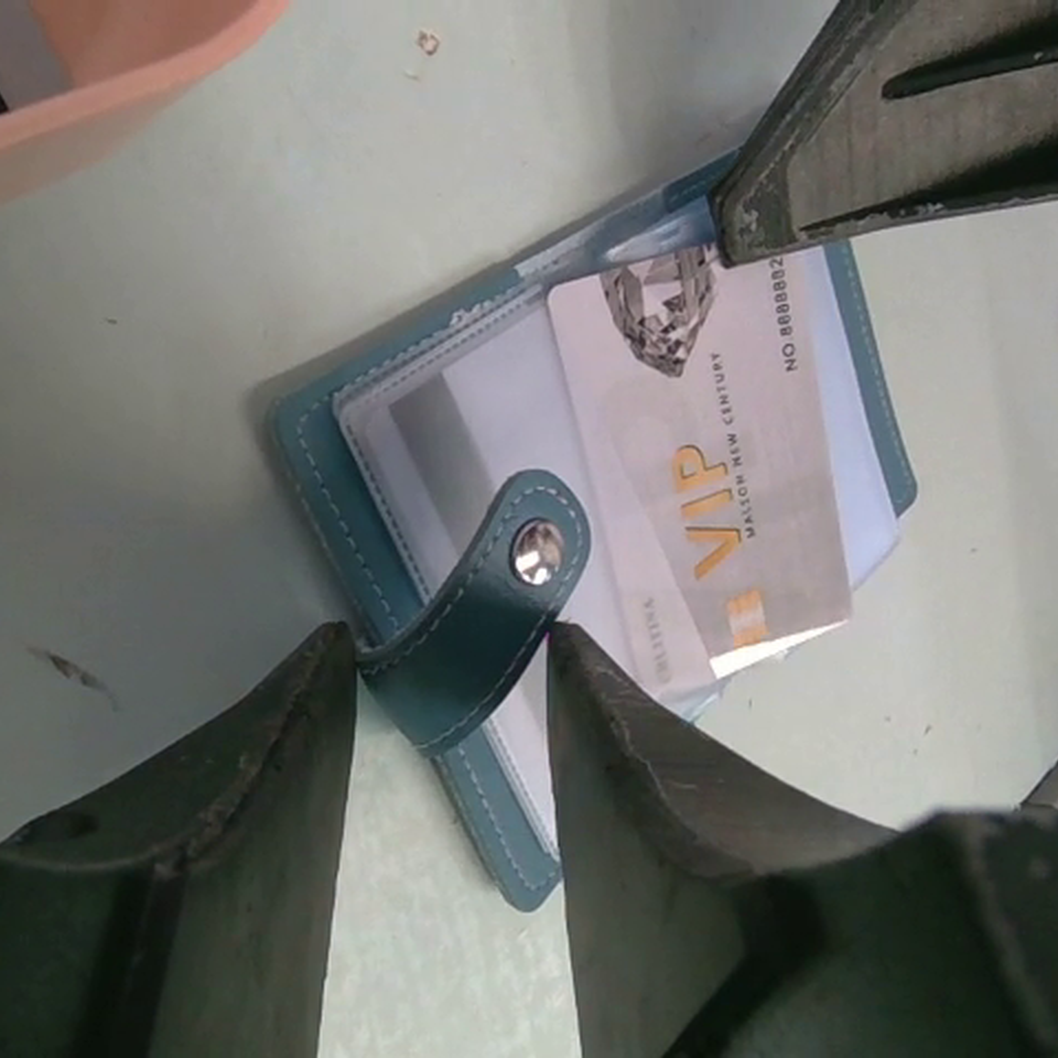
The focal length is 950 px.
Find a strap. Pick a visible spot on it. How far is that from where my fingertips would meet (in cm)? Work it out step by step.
Where the fingertips would meet: at (446, 645), depth ~ 14.9 cm
Strap: at (441, 671), depth ~ 14.1 cm
Ahead = object depth - fingertip depth = 14.1 - 14.9 = -0.8 cm
Right of the fingertips ~ -0.1 cm
Down from the fingertips ~ 0.3 cm
Distance = sqrt(ahead**2 + right**2 + down**2) = sqrt((-0.8)**2 + (-0.1)**2 + 0.3**2) = 0.9 cm
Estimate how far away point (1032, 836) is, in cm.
3.3
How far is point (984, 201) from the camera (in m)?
0.167
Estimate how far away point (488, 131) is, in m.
0.168
